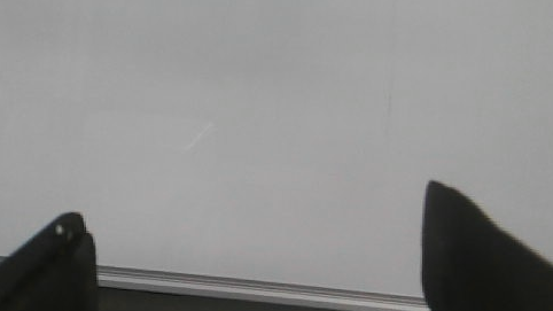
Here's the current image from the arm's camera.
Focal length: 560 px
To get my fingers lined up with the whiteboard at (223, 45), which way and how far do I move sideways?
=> left by 2.1 cm
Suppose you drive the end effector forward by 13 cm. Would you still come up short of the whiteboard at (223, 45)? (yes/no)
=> yes
